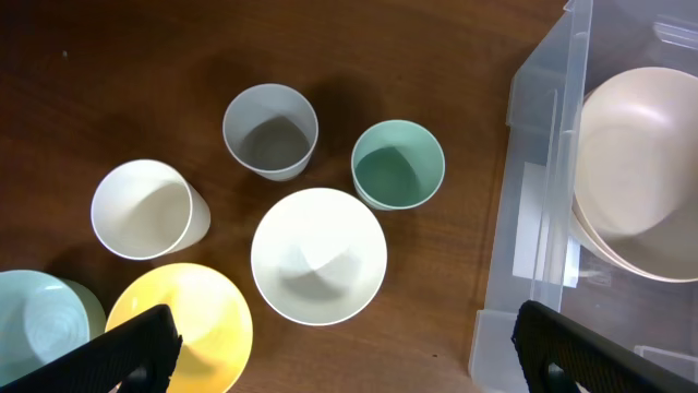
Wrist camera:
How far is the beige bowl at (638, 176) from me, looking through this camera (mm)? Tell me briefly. The beige bowl at (638, 176) sits 393 mm from the camera.
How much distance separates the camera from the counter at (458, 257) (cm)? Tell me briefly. The range from the camera to the counter at (458, 257) is 37.0 cm.
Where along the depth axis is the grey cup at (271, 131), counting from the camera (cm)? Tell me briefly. The grey cup at (271, 131) has a depth from the camera of 36.6 cm.
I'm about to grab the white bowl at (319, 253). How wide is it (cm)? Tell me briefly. For the white bowl at (319, 253), the width is 12.1 cm.
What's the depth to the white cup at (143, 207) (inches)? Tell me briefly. The camera sees the white cup at (143, 207) at a depth of 13.1 in.
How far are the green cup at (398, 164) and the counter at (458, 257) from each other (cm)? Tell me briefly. The straight-line distance between the green cup at (398, 164) and the counter at (458, 257) is 11.5 cm.
